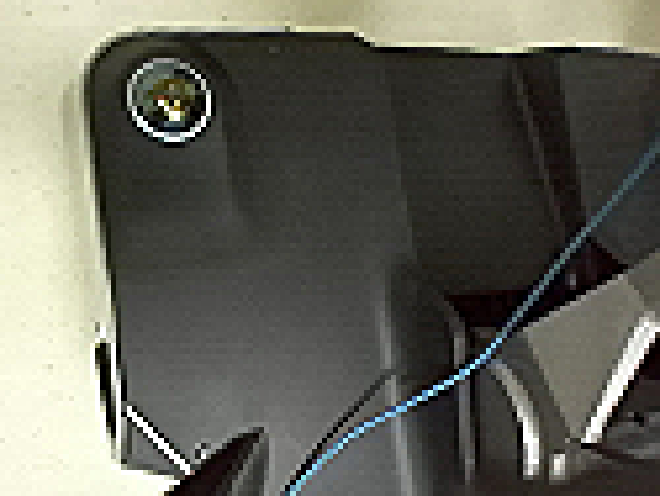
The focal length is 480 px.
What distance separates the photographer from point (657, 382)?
0.849ft

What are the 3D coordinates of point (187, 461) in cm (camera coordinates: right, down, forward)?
(-9.1, 13.7, 30.6)

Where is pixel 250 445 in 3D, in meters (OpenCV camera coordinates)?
(-0.018, 0.046, 0.112)

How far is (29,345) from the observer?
550 mm

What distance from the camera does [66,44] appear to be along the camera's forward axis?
1.831 feet

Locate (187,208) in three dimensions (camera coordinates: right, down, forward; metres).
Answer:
(-0.096, -0.027, 0.325)

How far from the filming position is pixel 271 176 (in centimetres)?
34.6

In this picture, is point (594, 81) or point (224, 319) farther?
point (594, 81)

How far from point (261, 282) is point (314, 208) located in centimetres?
6.6

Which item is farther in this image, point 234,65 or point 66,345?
point 66,345

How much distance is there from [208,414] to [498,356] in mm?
194

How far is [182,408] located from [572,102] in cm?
44.4

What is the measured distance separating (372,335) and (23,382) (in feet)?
1.432

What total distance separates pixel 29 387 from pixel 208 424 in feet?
1.170

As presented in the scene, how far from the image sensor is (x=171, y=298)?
317mm

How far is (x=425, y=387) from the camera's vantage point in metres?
0.346

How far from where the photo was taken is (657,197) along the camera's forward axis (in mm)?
492

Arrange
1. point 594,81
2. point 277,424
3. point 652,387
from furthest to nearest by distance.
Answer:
point 594,81 > point 277,424 > point 652,387

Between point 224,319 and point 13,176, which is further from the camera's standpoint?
point 13,176

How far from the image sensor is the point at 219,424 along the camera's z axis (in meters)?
0.315

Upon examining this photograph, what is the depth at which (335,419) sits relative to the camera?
0.335 m

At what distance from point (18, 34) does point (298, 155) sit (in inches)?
16.33

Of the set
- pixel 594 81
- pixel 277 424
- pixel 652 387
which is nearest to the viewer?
pixel 652 387
